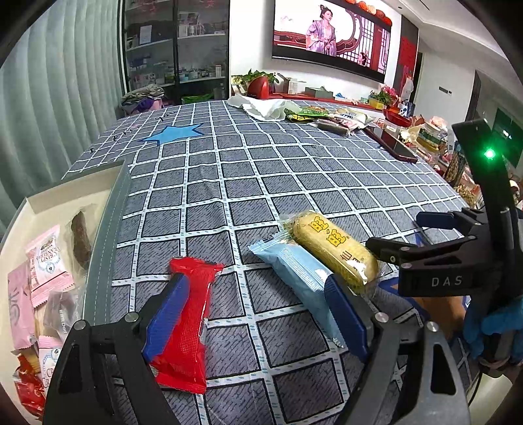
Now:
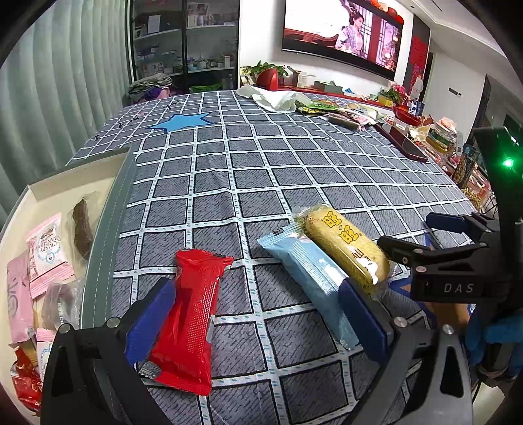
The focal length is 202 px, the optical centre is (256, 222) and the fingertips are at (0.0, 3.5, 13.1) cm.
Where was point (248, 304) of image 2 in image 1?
[240, 308]
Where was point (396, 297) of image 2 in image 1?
[386, 296]
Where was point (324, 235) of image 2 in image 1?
[312, 240]
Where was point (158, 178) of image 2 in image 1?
[152, 190]
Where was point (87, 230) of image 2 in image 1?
[85, 241]
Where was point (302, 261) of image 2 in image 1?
[291, 264]
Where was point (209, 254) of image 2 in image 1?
[201, 261]
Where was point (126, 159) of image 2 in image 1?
[121, 172]
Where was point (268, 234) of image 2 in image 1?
[258, 241]
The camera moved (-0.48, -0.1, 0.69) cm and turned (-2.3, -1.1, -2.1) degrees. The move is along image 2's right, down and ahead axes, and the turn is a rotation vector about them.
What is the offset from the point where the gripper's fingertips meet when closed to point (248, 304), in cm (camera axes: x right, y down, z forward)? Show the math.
Same point in image 1: (240, 308)
Lens distortion: small
With the camera's turn undone = (240, 308) rotated by (2.3, 1.1, 2.1) degrees = (241, 298)
Disparity in x = 241 − 248 = -7 px, too small to triangulate
Estimated depth ≈ 11.7 cm
Right of the camera ≈ -0.5 cm
Down from the camera ≈ 5.0 cm
From the fingertips = (right, down, depth) − fingertips = (-0.5, 5.0, 11.7) − (0.0, 3.5, 13.1) = (-0.5, 1.5, -1.4) cm
Between the fingers? maybe
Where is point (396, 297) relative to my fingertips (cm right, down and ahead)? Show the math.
Same point in image 1: (386, 296)
Lens distortion: too large to triangulate
Estimated depth ≈ 11.8 cm
Right of the camera ≈ 10.6 cm
Down from the camera ≈ 5.7 cm
From the fingertips = (right, down, depth) − fingertips = (10.6, 5.7, 11.8) − (0.0, 3.5, 13.1) = (10.6, 2.2, -1.3) cm
Between the fingers? no
